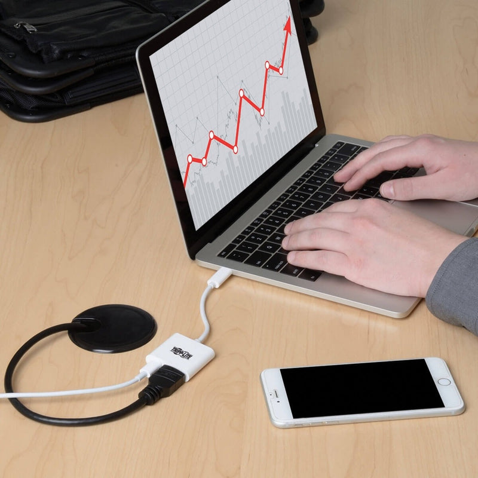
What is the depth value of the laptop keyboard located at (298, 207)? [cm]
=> 111.4 cm
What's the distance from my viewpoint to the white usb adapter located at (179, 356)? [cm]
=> 93.0 cm
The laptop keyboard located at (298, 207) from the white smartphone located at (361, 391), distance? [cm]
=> 27.7 cm
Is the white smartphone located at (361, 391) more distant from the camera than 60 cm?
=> Yes
